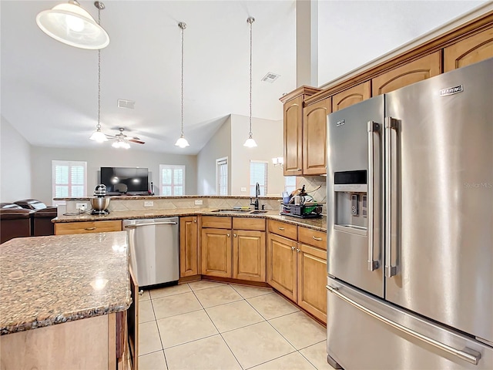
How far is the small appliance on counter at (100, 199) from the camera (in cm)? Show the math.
Edges: (100, 183), (100, 214)
Actual size ≈ 38.0 cm
Apparent size = 214 - 183 = 31 px
Focal length ≈ 240 px
Depth = focal length × actual size / apparent size = 240 × 38.0 / 31 = 294.2 cm
